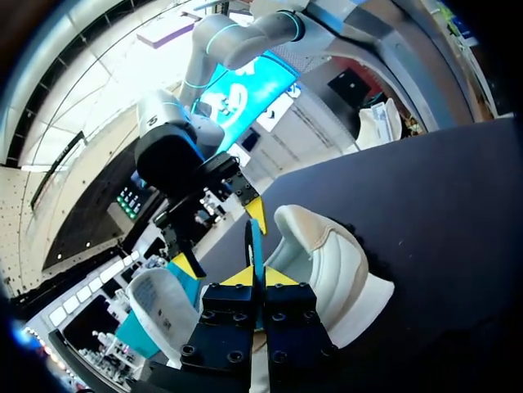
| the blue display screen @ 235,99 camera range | 131cm |
